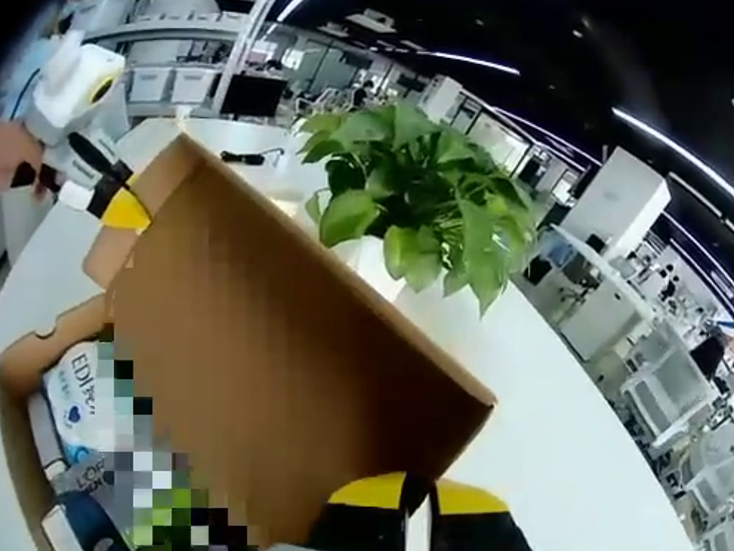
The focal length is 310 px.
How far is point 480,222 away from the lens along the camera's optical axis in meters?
0.33

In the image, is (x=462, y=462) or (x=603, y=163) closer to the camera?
(x=462, y=462)

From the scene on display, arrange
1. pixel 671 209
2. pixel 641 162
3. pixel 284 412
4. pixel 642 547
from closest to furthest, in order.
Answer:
pixel 284 412
pixel 642 547
pixel 641 162
pixel 671 209

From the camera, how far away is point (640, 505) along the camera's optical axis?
29.5cm

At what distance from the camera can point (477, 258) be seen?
0.35m

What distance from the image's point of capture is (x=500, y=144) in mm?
5417

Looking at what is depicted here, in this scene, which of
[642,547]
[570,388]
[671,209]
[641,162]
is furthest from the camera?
[671,209]

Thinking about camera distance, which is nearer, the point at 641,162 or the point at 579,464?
the point at 579,464

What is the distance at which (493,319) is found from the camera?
62.2 centimetres

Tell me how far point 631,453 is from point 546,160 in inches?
234.08

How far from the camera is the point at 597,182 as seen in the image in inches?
159.40

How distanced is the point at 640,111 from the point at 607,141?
165.6cm

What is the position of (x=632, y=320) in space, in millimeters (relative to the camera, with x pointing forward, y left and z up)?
(2048, -2391, -305)

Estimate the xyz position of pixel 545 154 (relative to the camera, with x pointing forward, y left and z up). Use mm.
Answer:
(4950, -3243, 2481)

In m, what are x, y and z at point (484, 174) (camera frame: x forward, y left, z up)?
(0.351, -0.139, 0.130)

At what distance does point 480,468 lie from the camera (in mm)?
311

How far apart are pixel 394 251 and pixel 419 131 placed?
0.13 m

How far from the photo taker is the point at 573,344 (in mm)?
2496

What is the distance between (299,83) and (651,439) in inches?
272.72

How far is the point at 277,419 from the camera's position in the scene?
129 mm

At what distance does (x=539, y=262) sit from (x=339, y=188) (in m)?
3.86

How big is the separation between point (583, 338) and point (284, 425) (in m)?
3.13

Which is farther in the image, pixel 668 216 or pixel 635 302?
pixel 668 216
